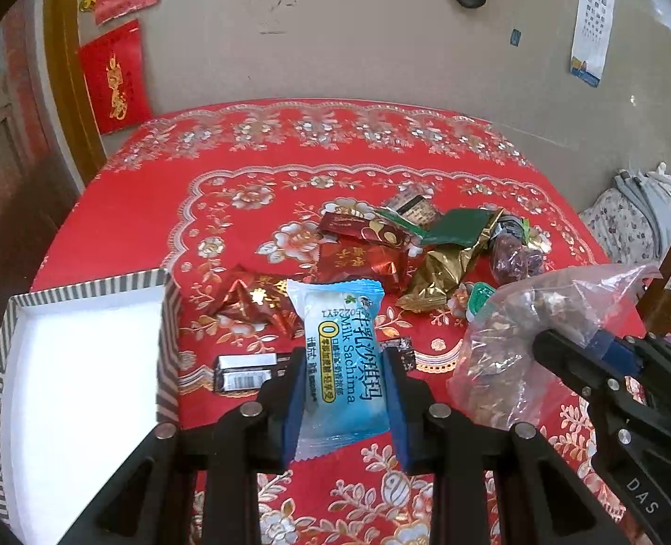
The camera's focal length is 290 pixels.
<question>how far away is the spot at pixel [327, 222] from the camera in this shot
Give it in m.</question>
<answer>0.283 m from the camera.</answer>
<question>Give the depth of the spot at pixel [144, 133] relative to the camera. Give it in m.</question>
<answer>Roughly 0.428 m from the viewpoint.</answer>
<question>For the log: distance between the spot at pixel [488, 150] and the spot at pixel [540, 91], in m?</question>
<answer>About 0.378 m apart.</answer>
